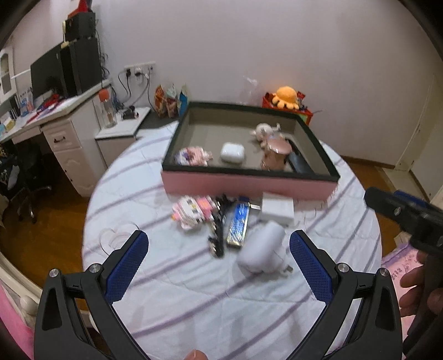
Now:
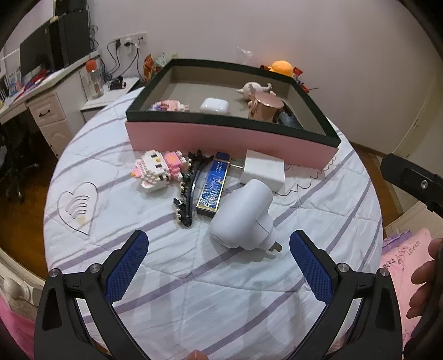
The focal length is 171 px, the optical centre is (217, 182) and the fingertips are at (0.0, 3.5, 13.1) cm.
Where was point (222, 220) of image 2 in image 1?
[246, 250]
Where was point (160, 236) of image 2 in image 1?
[199, 266]
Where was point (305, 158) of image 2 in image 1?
[310, 193]
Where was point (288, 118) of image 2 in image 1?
[295, 156]
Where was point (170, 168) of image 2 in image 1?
[203, 212]
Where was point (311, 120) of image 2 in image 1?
[315, 156]
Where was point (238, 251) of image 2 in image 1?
[260, 274]
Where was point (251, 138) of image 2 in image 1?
[266, 182]
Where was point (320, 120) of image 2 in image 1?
[322, 156]
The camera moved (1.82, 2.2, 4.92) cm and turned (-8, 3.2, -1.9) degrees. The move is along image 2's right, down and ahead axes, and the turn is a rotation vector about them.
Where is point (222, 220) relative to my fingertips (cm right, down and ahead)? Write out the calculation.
Same point in image 1: (246, 250)
Lens distortion: too large to triangulate
Estimated depth ≈ 13.2 cm
Right of the camera = (x - centre x) · depth / focal length = (222 - 217) · 13.2 / 171 = 0.4 cm
Down from the camera = (y - centre y) · depth / focal length = (220 - 182) · 13.2 / 171 = 2.9 cm
Offset = (right, down, depth) - fingertips = (0.4, 2.9, 13.2) - (0.0, 3.5, 13.1) = (0.4, -0.6, 0.1) cm
Between the fingers? yes
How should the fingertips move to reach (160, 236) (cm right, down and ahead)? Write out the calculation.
Same point in image 1: (199, 266)
Lens distortion: too large to triangulate
Estimated depth ≈ 14.8 cm
Right of the camera ≈ -5.3 cm
Down from the camera ≈ 5.1 cm
Offset = (right, down, depth) - fingertips = (-5.3, 5.1, 14.8) - (0.0, 3.5, 13.1) = (-5.3, 1.6, 1.7) cm
Between the fingers? no
